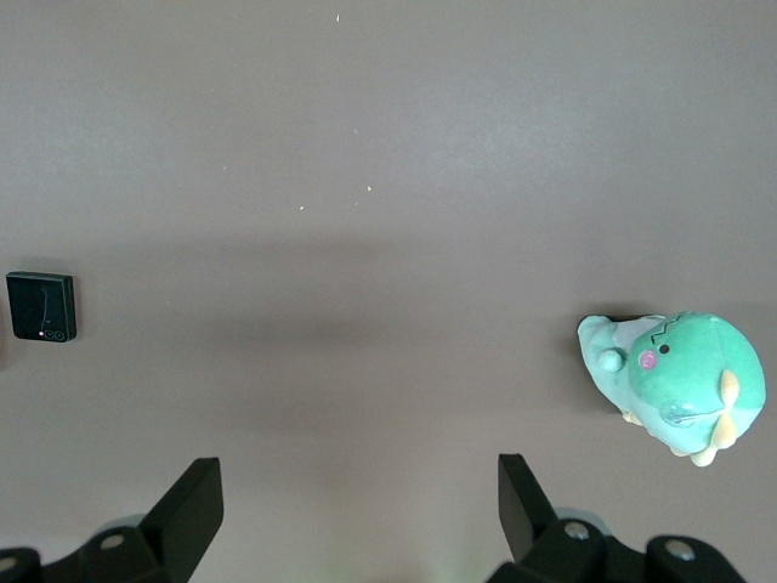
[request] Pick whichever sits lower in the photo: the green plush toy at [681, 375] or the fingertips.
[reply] The fingertips
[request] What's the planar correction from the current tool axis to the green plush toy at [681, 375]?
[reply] Right: 0.255 metres / down: 0.035 metres
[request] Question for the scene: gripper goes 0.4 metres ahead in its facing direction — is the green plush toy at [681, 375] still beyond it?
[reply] No
